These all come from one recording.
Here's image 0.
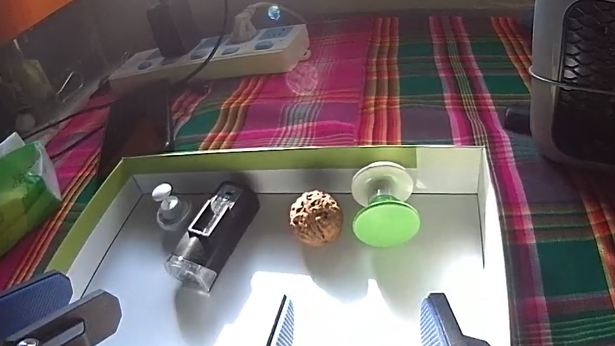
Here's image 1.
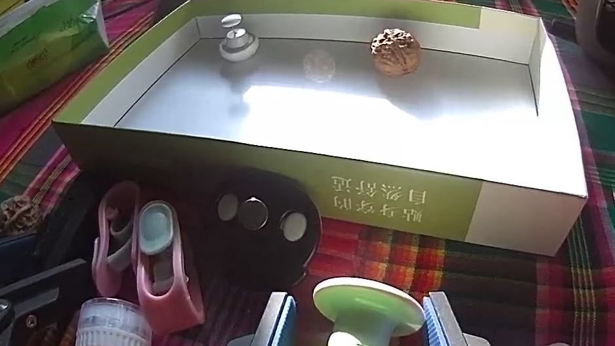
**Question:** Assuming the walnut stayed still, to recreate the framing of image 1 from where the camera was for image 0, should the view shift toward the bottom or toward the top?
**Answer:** Toward the bottom

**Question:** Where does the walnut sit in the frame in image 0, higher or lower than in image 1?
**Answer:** Lower

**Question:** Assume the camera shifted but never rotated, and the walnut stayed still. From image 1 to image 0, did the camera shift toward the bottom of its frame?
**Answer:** No

